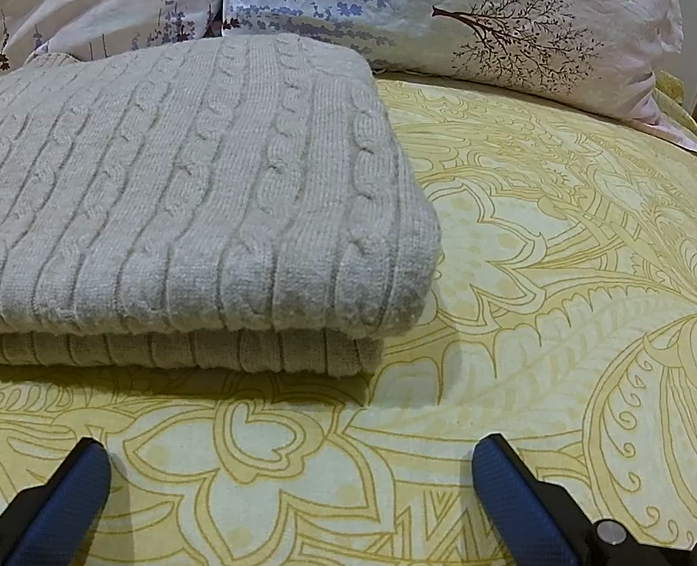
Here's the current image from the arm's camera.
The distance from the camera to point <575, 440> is 12.3 centimetres.
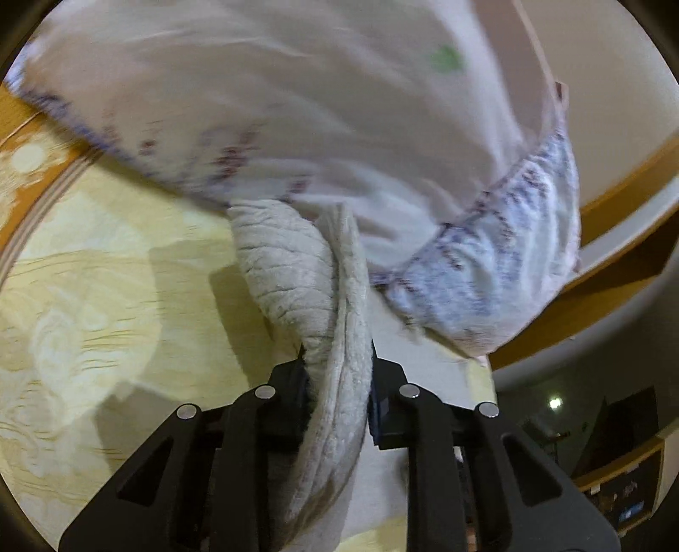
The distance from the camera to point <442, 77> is 12.6 centimetres.
